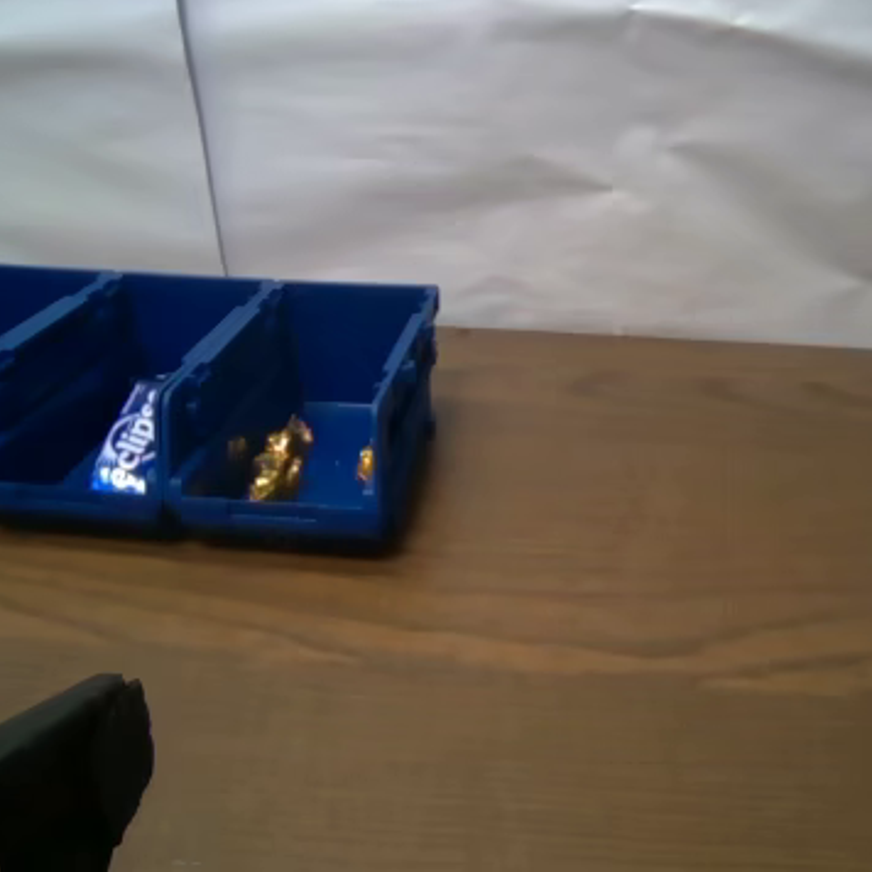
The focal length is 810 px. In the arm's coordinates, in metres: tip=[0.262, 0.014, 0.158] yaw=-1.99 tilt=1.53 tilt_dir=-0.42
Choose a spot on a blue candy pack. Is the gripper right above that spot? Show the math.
Blue candy pack: at (123, 469)
Going straight down, the gripper lands: below the picture
Gap right in the picture ≈ -0.199 m
Gap up in the picture ≈ 0.253 m
Picture right, in the arm's axes = (cos(yaw), sin(yaw)) = (cos(-1.99), sin(-1.99)) = (-0.407, -0.913)
Picture up, in the arm's axes = (-sin(yaw), cos(yaw)) = (0.913, -0.407)
Move = gap right × picture right + gap up × picture up = -0.199 × (-0.407, -0.913) + 0.253 × (0.913, -0.407) = (0.312, 0.079) m
Goal = tip + move = (0.262, 0.014) + (0.312, 0.079) = (0.574, 0.093) m
Distance to move = √(0.312² + 0.079²) = 0.322 m
Lined up (within 0.02 m)? 0.322 ≥ 0.02, so no
